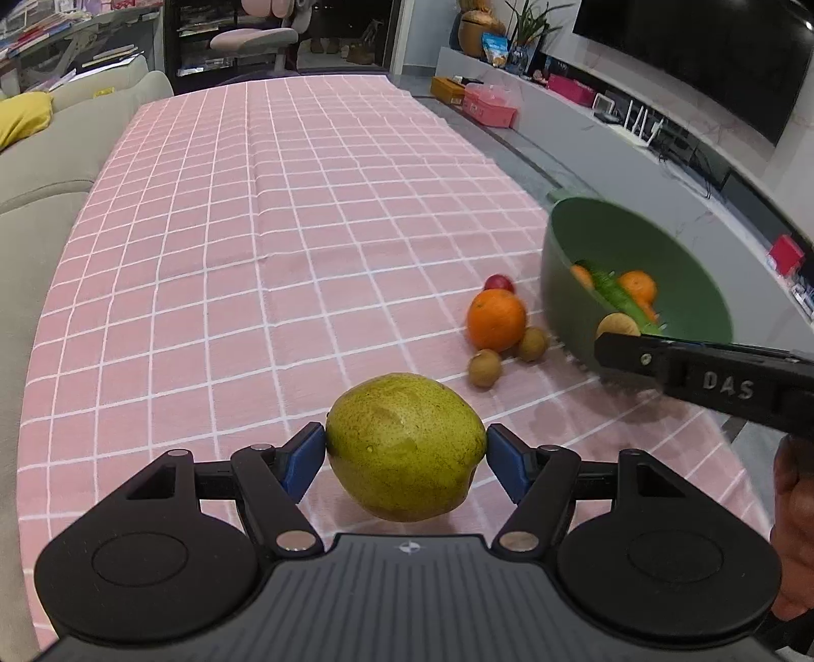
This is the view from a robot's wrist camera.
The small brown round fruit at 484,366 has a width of 2 centimetres.
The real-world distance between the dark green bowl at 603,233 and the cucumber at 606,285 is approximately 9 centimetres.
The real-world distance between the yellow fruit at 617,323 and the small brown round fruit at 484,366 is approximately 10 centimetres.
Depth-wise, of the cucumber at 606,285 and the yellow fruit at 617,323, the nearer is the yellow fruit.
